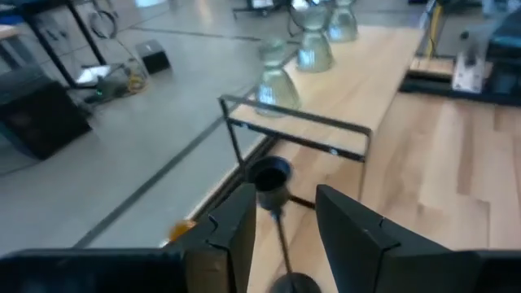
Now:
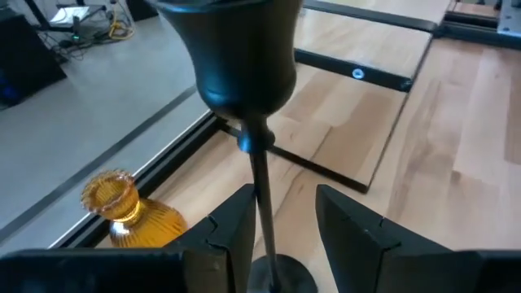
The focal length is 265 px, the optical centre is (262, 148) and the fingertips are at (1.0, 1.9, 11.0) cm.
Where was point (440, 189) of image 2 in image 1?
[410, 218]
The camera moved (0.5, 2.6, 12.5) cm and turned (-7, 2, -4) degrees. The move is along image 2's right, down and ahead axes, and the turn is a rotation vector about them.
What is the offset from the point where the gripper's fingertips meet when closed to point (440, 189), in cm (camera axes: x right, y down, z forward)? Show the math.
Match in image 1: (410, 218)
Lens distortion: small
With the camera's turn undone = (410, 218) rotated by (7, -2, 4) degrees = (391, 193)
Shift in x = 391 - 440 = -49 px
Pixels from centre = 391 - 262 = 129 px
Depth = (focal length * move right - pixels from centre * move ahead) / shift = (265 * 0.5 - 129 * 12.5) / (-49) = (132.5 - 1612.5) / (-49) = -1480 / (-49) = 30.2 cm
Right of the camera: about 20.6 cm
Down from the camera: about 4.7 cm
From the fingertips = (right, down, depth) - fingertips = (20.6, 4.7, 30.2) - (1.0, 1.9, 11.0) = (19.6, 2.8, 19.2) cm
Between the fingers? no
